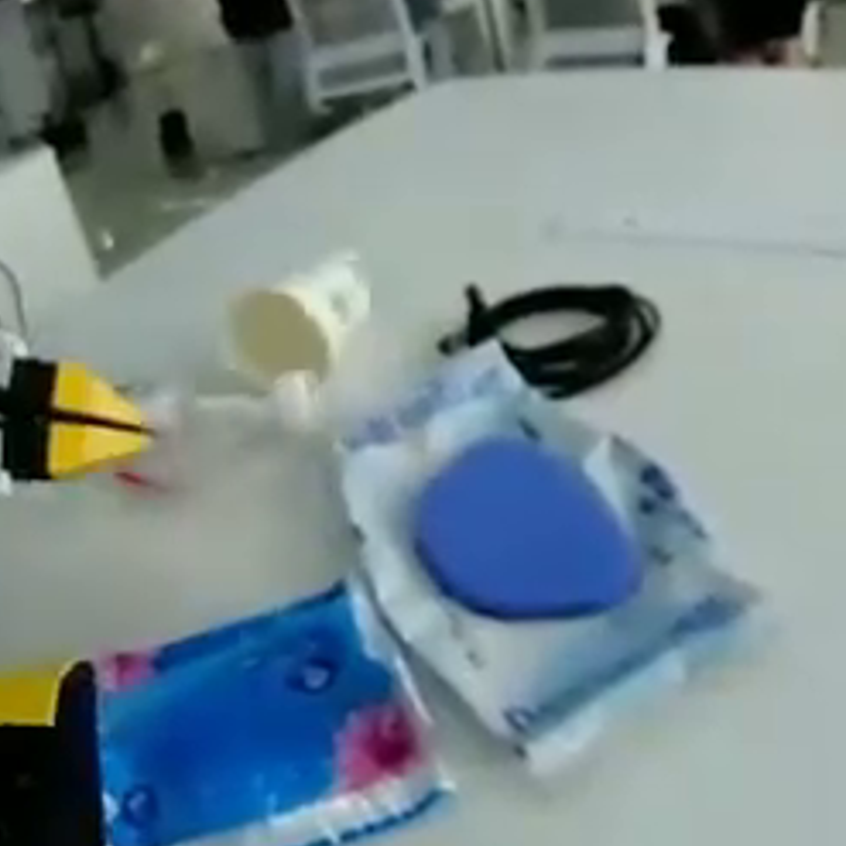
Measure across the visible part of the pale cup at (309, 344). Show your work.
True size ≈ 6.3 cm
Edge pixels: (282, 278), (326, 382)
Size in pixels = √((326 − 282)² + (382 − 278)²) = 113 px
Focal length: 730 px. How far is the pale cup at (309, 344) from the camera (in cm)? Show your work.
Depth = focal length × true size / size in pixels = 730 × 6.3 / 113 = 40.7 cm
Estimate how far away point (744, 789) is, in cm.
18.4
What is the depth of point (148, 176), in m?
4.261
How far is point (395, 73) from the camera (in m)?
2.672
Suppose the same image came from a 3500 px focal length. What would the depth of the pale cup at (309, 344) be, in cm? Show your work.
Depth = focal length × true size / size in pixels = 3500 × 6.3 / 113 = 195.1 cm
